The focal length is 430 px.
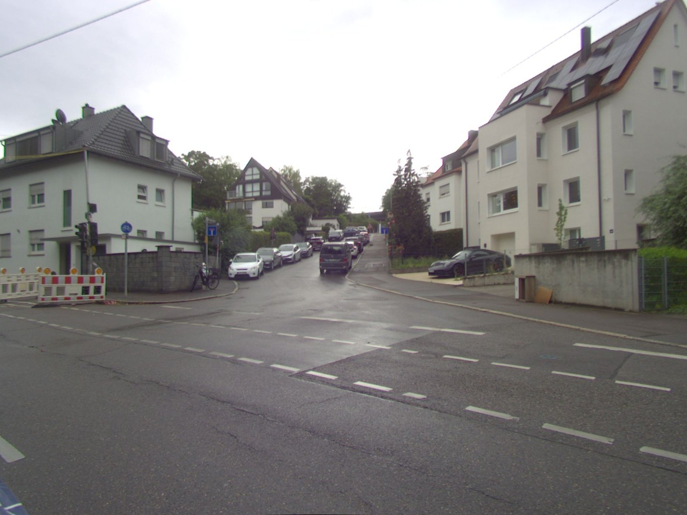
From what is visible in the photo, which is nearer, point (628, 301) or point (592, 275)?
point (628, 301)

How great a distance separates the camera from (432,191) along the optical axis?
50.2m

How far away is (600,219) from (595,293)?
43.6ft

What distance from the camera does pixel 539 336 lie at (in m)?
7.81

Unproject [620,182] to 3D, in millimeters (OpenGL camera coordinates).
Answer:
(14054, 3700, -22699)

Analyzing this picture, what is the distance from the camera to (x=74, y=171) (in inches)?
960

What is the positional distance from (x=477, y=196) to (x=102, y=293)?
2597 cm

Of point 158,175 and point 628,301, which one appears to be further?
point 158,175

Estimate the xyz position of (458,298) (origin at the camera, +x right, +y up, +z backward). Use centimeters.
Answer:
(395, -137, -1503)

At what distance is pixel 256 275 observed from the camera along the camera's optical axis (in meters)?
24.6

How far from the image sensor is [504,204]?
28.4 m

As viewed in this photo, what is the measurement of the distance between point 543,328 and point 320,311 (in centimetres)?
575

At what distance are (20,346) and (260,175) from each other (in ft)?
208

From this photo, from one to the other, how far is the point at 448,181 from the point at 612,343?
132 feet

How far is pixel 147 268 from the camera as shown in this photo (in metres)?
17.7

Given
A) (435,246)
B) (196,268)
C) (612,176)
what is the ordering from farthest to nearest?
(435,246), (612,176), (196,268)

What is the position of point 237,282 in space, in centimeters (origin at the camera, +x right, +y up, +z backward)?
(-601, -137, -2395)

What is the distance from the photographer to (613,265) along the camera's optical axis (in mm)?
11519

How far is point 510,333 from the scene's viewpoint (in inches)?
316

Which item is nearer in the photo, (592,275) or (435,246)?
(592,275)

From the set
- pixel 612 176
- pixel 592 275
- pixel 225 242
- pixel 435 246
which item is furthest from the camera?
pixel 435 246

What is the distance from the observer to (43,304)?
13865 millimetres

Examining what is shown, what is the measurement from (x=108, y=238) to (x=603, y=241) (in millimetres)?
24276
